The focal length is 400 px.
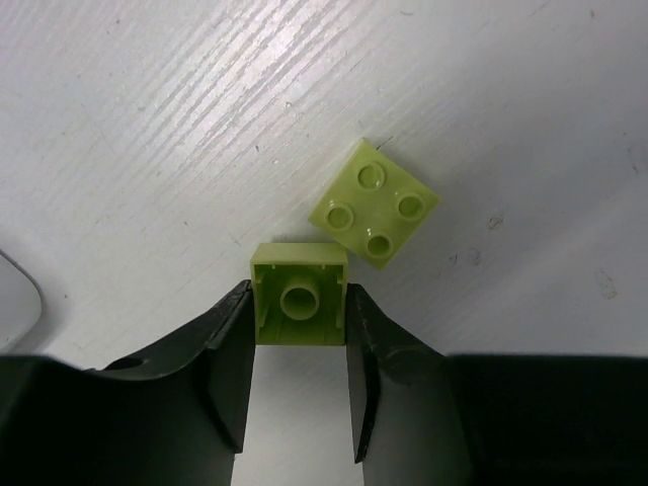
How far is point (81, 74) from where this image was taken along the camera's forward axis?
13.9 cm

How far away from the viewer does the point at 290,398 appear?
0.178m

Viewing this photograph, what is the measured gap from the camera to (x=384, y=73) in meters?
0.133

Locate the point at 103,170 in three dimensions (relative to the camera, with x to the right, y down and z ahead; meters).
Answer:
(-0.080, -0.029, 0.149)

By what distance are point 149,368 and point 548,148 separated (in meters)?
0.141

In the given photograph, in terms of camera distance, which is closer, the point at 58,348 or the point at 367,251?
the point at 367,251

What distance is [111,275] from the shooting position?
16.3 centimetres

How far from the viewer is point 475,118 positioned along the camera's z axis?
0.136m

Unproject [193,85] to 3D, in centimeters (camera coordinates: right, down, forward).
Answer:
(-4.3, -5.6, 13.8)

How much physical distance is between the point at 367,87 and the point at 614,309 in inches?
5.10

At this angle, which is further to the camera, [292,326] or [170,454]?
[292,326]

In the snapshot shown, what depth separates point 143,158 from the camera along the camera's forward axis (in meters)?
0.147

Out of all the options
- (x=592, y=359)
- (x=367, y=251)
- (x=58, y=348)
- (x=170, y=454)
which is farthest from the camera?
(x=58, y=348)

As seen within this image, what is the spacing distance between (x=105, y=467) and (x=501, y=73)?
0.147 m

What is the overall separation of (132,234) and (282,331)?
7.2cm

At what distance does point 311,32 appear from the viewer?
130mm

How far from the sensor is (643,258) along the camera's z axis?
0.148 metres

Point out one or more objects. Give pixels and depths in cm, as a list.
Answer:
- lime plate (375,203): 13.0 cm
- upturned lime brick (300,301): 14.2 cm
